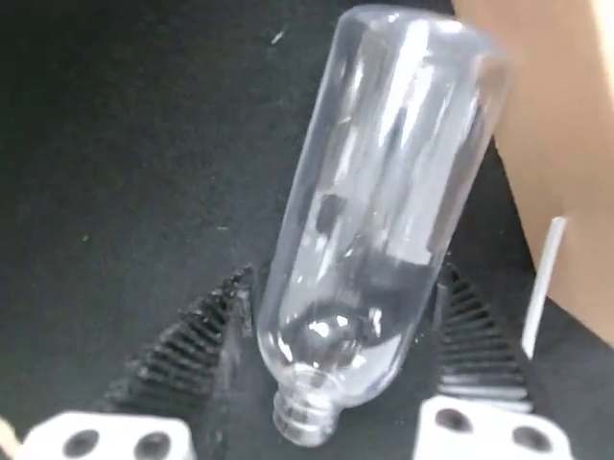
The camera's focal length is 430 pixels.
Prompt: From this vantage point, how far off is the cardboard box at <566, 116> (meters)?
Response: 0.093 m.

Prompt: Estimate the depth separation of the surface at <389, 433> relative to the surface at <304, 105>. In meters, please.
Response: 0.038 m.

Prompt: Relative to the surface at <204, 358>, how far back does the surface at <566, 264> sit (meters)?
Response: 0.022 m.

Prompt: Which is farther away in this picture, the surface at <564, 406> or the surface at <554, 157>?
Response: The surface at <564, 406>.

Prompt: The surface at <253, 46> is how far from the camera (meters)?
Response: 0.113 m.

